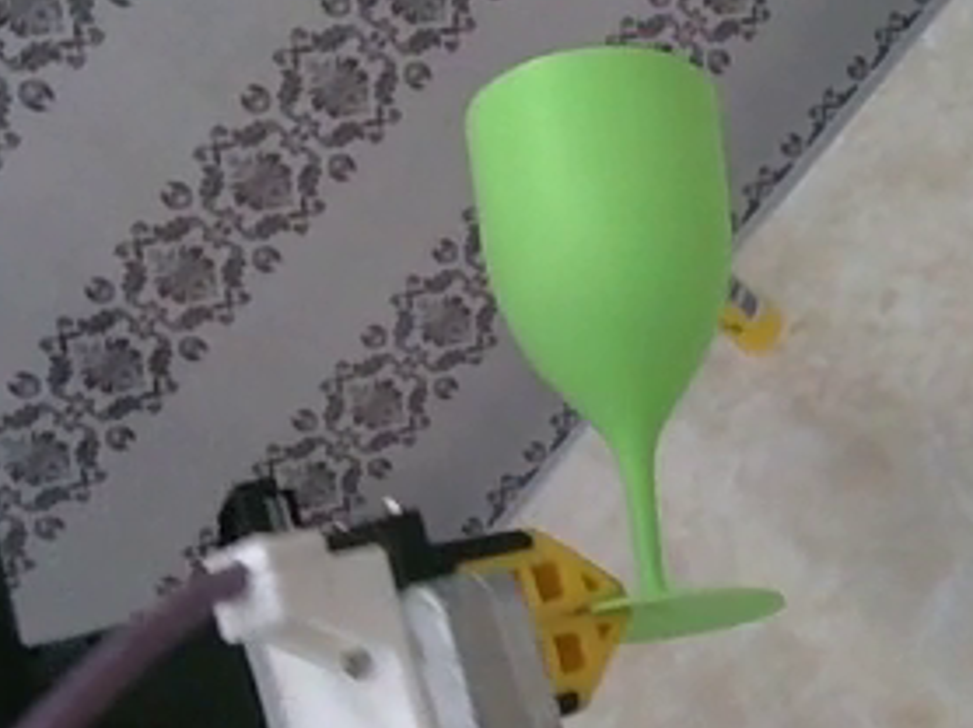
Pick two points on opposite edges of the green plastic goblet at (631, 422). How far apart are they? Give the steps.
Real size ≈ 17.6 cm
Opposite edges: (583, 52), (659, 638)
Apparent size = √((659 - 583)² + (638 - 52)²) = 591 px
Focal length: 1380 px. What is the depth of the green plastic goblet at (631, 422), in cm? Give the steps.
Distance = focal length × real size / apparent size = 1380 × 17.6 / 591 = 41.1 cm
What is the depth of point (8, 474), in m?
0.682
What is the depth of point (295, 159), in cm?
68.1
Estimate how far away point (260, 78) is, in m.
0.654
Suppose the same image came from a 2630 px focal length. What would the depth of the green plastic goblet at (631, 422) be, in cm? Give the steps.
Distance = focal length × real size / apparent size = 2630 × 17.6 / 591 = 78.3 cm
